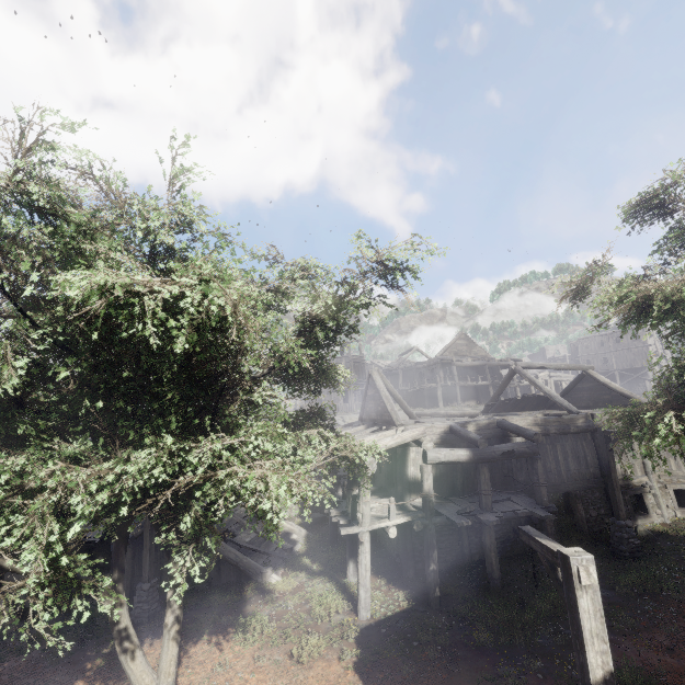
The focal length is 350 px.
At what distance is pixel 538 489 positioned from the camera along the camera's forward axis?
13359 millimetres

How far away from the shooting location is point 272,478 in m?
5.74

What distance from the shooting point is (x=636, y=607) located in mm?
10515

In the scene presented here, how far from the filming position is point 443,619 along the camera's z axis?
35.4 feet

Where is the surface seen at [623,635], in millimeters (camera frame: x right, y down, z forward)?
(7654, 8016, 9520)

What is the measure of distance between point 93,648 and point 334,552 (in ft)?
30.4

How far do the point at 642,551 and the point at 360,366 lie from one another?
31.1 m

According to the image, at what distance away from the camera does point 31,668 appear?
11.0m

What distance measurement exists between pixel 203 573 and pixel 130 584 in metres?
2.83

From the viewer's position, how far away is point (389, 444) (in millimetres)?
13121

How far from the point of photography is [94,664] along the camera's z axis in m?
10.8

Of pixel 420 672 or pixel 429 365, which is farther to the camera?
pixel 429 365

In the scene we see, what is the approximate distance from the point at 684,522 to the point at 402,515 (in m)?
13.7

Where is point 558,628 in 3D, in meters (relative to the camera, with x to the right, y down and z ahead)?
(6.23, 8.29, 10.07)

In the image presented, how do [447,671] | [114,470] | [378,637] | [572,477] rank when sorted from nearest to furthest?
[114,470]
[447,671]
[378,637]
[572,477]

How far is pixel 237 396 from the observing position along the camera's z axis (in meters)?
7.05

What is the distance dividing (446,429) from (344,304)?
33.1ft

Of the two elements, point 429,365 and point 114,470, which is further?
point 429,365

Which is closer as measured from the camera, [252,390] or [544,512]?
[252,390]

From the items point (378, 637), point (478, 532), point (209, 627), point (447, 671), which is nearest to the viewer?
point (447, 671)

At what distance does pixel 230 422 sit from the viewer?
6.73 m

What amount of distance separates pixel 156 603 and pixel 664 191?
67.5ft

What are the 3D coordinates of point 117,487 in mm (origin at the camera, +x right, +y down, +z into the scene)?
(-3610, 2342, 5608)
